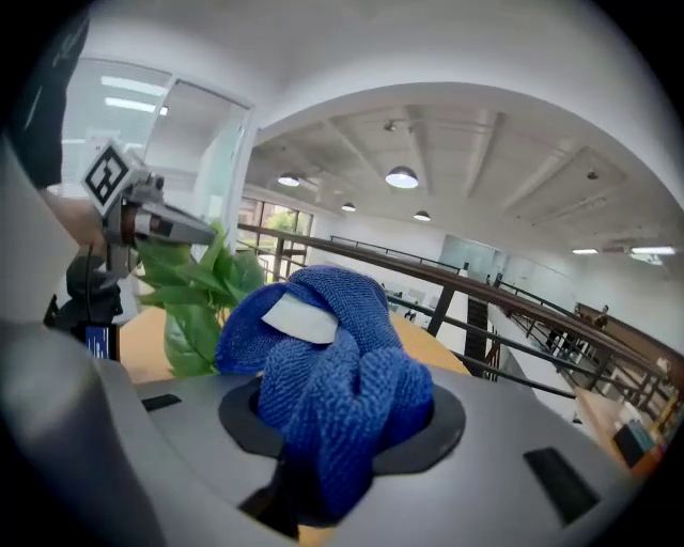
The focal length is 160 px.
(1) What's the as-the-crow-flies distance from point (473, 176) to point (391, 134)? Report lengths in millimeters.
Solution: 2514 millimeters
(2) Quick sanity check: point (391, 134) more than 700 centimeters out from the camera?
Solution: no
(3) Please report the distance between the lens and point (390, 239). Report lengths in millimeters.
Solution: 6381 millimeters
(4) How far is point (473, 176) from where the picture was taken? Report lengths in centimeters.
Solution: 323.7 centimeters
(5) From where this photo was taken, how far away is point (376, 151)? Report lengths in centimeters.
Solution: 365.4 centimeters
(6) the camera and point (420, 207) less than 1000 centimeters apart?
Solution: yes
